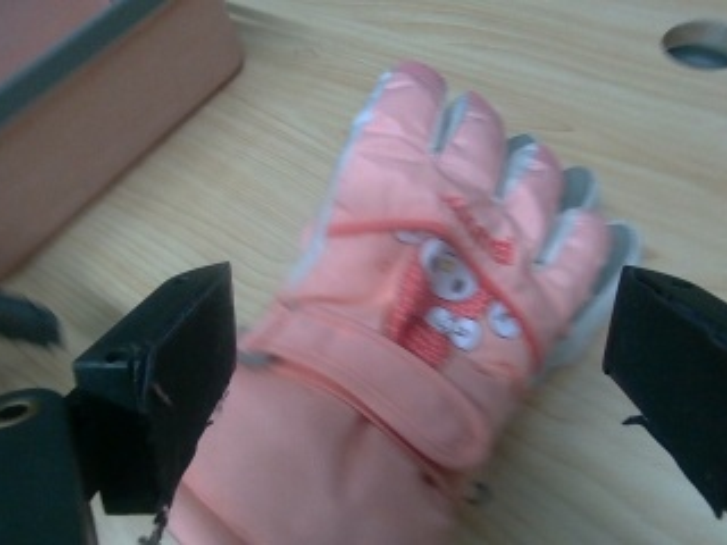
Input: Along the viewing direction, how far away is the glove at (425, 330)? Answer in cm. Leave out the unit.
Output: 15.1
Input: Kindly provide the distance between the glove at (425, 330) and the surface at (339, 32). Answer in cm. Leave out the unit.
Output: 29.9
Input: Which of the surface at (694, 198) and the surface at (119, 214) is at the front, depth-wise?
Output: surface at (694, 198)
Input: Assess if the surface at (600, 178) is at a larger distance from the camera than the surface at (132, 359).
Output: Yes.
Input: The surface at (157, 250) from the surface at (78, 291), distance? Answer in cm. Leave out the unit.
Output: 4.9
